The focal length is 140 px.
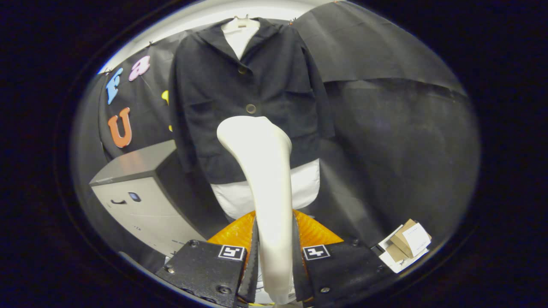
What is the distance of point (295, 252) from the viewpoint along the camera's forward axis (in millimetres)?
69

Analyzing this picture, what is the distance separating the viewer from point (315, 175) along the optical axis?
39.3 cm

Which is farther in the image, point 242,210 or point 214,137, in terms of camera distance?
point 242,210

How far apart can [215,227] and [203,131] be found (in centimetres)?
47.5

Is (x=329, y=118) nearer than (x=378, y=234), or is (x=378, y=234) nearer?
(x=329, y=118)

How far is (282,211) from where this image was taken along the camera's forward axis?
0.113m

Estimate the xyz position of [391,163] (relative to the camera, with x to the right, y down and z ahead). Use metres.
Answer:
(0.464, 0.034, 0.421)

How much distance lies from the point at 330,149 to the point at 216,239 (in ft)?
2.543

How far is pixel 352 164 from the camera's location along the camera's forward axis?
64.5cm

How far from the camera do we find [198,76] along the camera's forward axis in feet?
0.778

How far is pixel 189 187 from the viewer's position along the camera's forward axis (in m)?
0.360

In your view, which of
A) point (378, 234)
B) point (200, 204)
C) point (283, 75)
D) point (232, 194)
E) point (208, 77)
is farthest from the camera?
point (378, 234)

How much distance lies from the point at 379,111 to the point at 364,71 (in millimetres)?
199

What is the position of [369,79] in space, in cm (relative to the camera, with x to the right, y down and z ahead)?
(35.3, -34.2, 35.6)

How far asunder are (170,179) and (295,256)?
33.7 cm

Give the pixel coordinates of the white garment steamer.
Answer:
(261, 171)

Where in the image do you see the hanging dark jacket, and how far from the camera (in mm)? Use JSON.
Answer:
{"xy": [257, 85], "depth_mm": 294}

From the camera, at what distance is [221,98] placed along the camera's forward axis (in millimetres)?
274

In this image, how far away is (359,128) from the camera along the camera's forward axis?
509 mm
